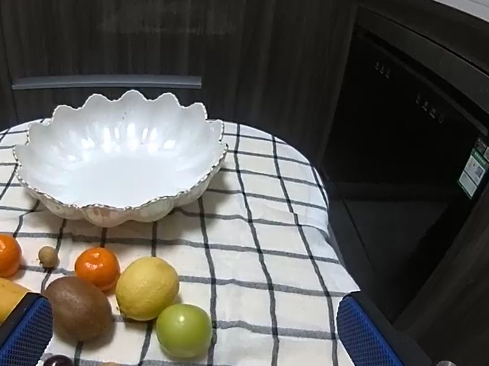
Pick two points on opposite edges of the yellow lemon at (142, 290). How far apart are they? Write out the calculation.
Actual size ≈ 6.1 cm
Endpoints: (120, 310), (171, 266)
Size in the image = √((171 − 120)² + (310 − 266)²) = 67 px
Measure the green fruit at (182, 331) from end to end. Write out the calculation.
Actual size ≈ 4.6 cm
Endpoints: (155, 331), (211, 331)
Size in the image = 211 − 155 = 56 px
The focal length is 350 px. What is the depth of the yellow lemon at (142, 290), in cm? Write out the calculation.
Distance from the camera = focal length × actual size ÷ size in the image = 350 × 6.1 ÷ 67 = 31.9 cm
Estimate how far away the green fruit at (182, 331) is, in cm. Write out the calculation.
Distance from the camera = focal length × actual size ÷ size in the image = 350 × 4.6 ÷ 56 = 28.7 cm
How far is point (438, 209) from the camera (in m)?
0.503
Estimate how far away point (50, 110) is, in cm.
101.3
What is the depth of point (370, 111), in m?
0.756
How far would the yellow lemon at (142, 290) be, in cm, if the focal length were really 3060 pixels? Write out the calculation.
Distance from the camera = focal length × actual size ÷ size in the image = 3060 × 6.1 ÷ 67 = 278.6 cm
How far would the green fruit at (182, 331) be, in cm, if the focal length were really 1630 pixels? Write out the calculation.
Distance from the camera = focal length × actual size ÷ size in the image = 1630 × 4.6 ÷ 56 = 133.9 cm
